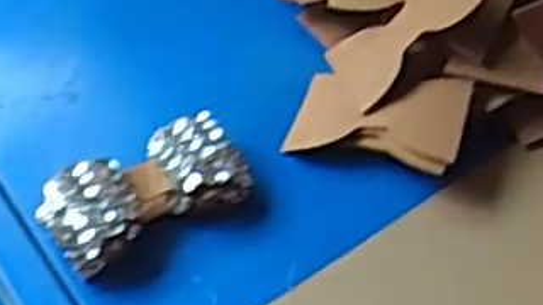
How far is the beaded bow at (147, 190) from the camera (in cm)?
45.4
